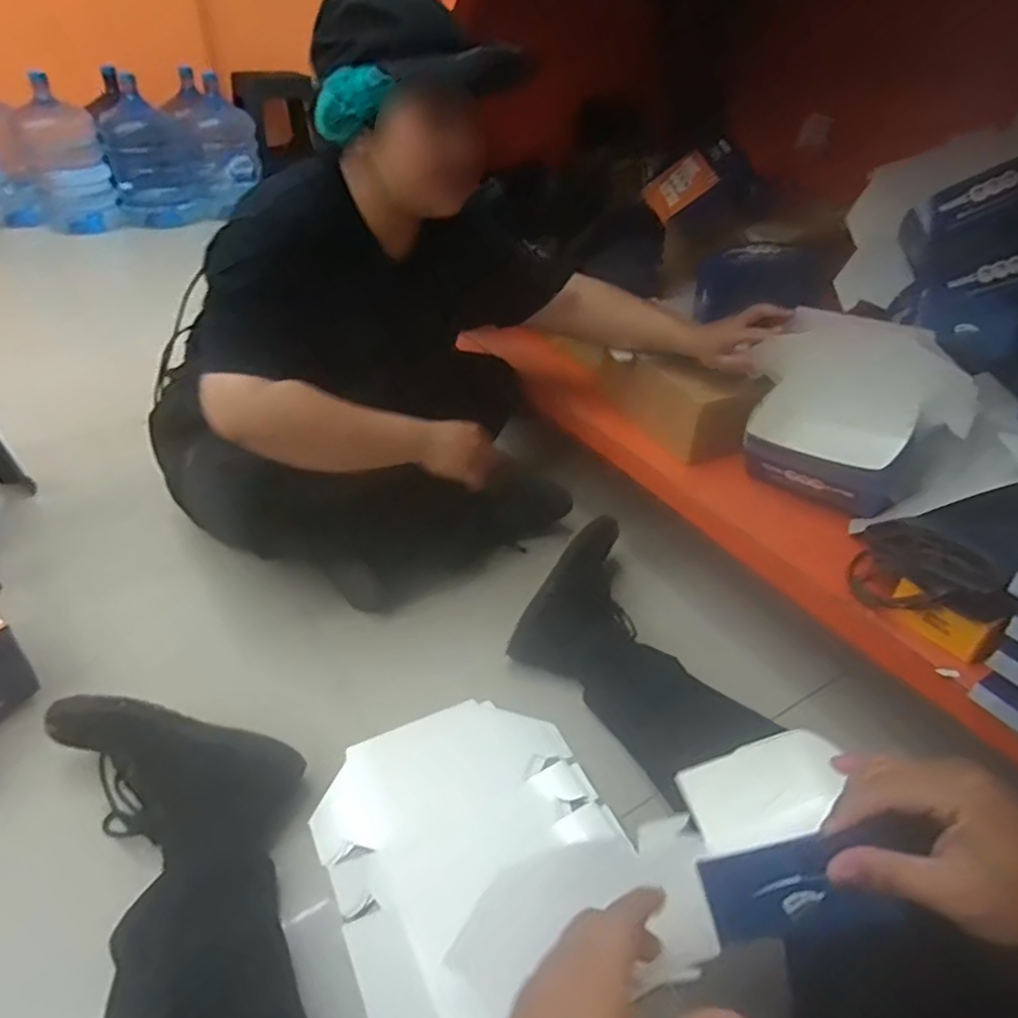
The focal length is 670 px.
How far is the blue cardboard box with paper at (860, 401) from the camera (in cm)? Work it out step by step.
Endpoints: (752, 413), (978, 413)
Physical size ≈ 29.8 cm
Apparent size = 978 - 752 = 226 px
Depth = focal length × physical size / apparent size = 670 × 29.8 / 226 = 88.3 cm
